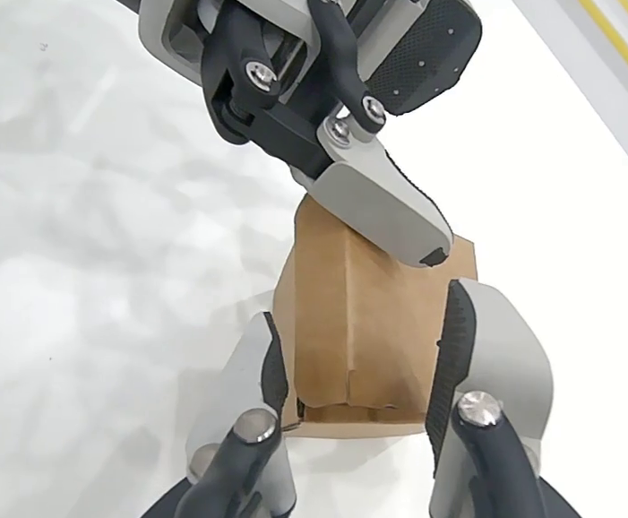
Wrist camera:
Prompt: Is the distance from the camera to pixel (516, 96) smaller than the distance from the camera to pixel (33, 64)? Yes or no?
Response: no

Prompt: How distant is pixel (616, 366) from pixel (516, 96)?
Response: 24.9 cm

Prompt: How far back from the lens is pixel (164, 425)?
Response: 21.8 cm

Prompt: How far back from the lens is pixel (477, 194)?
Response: 32.0 cm

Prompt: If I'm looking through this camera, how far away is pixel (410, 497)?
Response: 22.6 cm

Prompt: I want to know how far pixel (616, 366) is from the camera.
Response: 28.9 cm

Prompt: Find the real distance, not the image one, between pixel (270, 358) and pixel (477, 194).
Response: 25.9 cm

